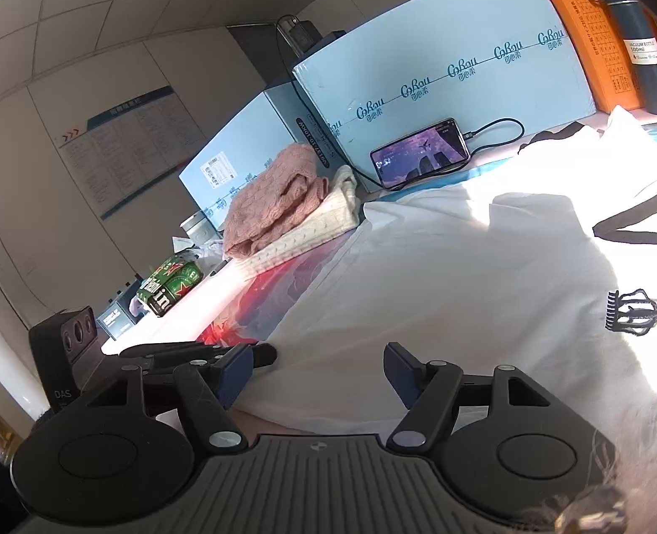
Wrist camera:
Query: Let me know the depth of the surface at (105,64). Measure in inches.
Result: 70.0 in.
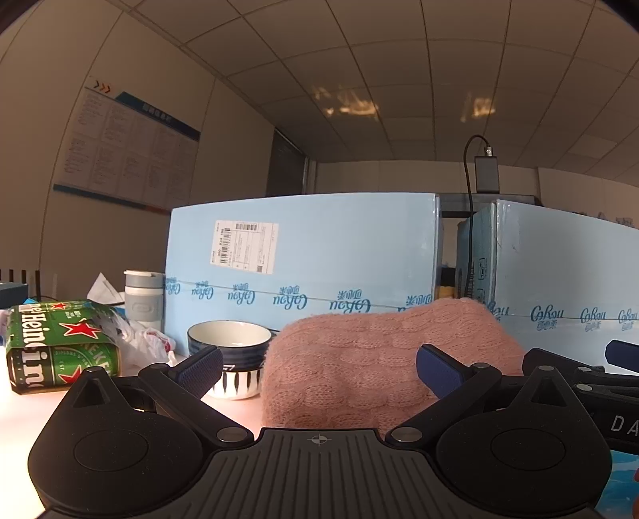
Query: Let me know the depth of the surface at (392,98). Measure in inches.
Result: 100.4 in.
